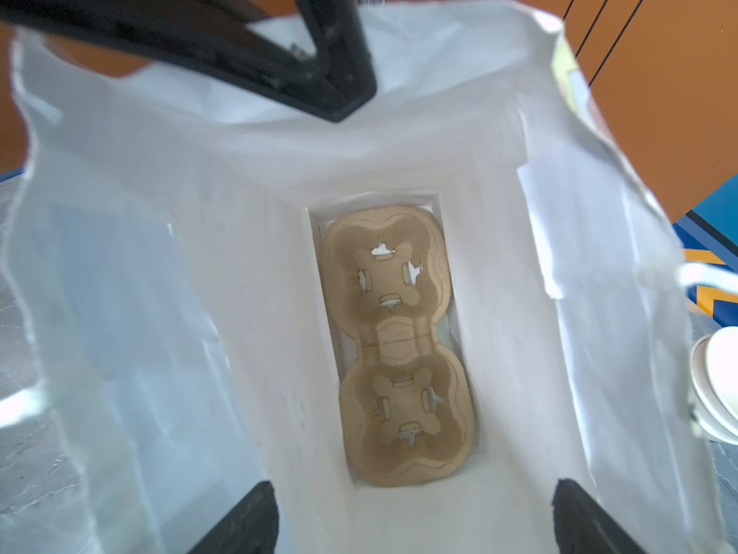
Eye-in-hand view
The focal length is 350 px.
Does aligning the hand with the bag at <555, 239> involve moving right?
yep
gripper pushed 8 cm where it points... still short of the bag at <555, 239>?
nope
